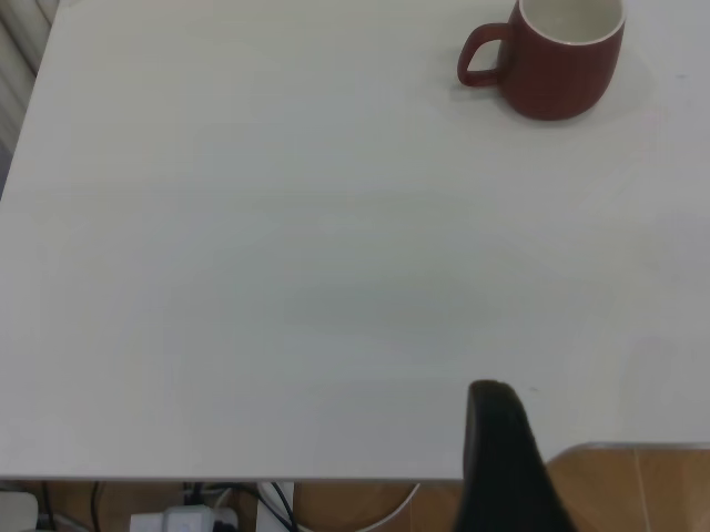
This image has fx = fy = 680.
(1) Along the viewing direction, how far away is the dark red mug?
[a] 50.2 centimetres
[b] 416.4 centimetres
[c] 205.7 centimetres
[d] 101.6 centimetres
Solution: a
